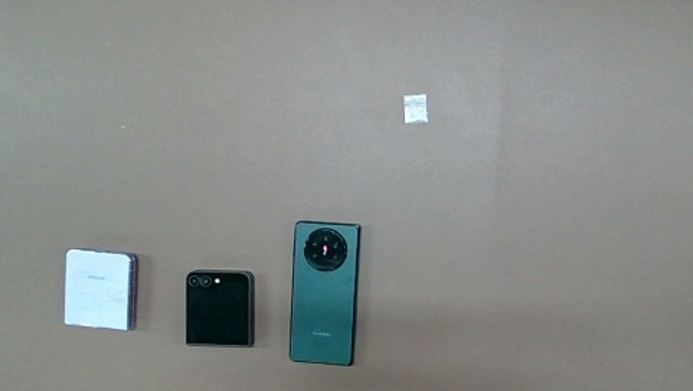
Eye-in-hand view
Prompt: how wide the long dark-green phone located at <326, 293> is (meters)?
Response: About 0.072m, judging by the image.

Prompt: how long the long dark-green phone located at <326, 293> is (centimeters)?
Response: 15.5cm or so.

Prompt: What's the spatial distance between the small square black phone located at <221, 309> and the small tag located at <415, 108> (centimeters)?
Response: Close to 30.6cm.

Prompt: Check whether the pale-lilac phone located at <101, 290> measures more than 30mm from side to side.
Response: yes

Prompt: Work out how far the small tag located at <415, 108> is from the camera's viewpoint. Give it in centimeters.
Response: I'd say 60.1cm.

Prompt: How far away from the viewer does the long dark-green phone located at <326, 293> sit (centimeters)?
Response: The camera is 61.3cm from the long dark-green phone located at <326, 293>.

